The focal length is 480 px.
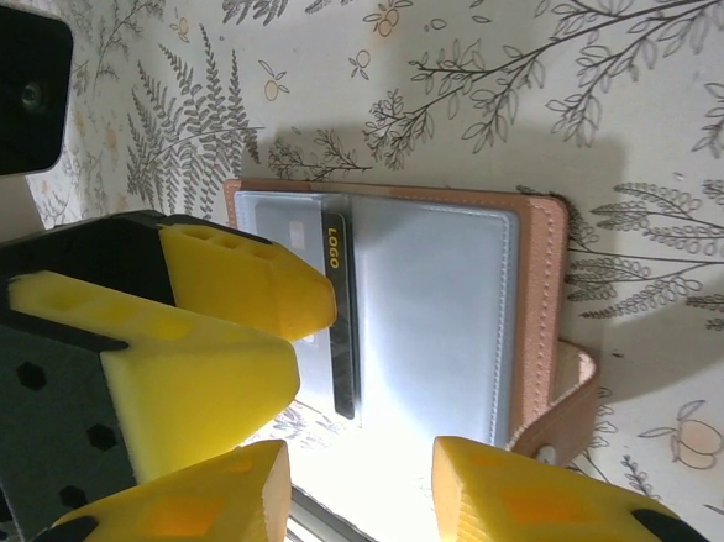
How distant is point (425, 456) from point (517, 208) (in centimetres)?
10.4

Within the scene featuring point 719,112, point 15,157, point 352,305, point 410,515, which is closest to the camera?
point 719,112

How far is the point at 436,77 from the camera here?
146 millimetres

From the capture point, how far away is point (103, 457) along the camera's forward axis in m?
0.09

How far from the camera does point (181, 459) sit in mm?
96

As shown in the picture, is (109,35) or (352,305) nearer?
(352,305)

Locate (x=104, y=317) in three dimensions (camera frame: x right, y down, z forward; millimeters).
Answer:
(-54, 10, 99)

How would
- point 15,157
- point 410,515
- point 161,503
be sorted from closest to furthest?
point 161,503
point 15,157
point 410,515

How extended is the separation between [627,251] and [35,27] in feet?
0.53

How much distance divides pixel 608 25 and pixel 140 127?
0.26 metres

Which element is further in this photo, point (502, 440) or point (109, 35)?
point (109, 35)

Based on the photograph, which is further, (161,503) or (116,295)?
(116,295)

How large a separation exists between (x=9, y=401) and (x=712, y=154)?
15.4cm

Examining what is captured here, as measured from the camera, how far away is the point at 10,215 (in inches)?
5.79

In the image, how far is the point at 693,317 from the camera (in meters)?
0.11

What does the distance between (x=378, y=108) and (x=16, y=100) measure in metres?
0.10

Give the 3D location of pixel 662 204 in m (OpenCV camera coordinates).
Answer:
(0.071, -0.016, 0.113)

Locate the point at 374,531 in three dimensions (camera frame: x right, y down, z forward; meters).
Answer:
(0.006, 0.122, 0.224)

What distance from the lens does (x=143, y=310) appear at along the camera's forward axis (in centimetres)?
10.6

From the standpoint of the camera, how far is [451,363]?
0.15 metres

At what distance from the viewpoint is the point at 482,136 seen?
14.0 cm

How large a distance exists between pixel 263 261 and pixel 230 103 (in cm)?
10.3

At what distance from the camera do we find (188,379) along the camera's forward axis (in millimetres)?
95
